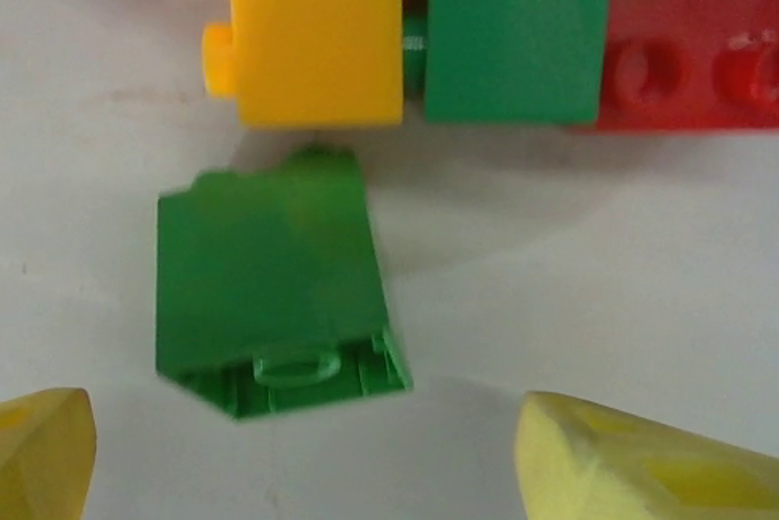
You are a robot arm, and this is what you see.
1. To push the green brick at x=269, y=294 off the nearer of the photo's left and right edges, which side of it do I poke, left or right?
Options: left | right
right
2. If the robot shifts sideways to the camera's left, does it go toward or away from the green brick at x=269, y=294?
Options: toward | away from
toward
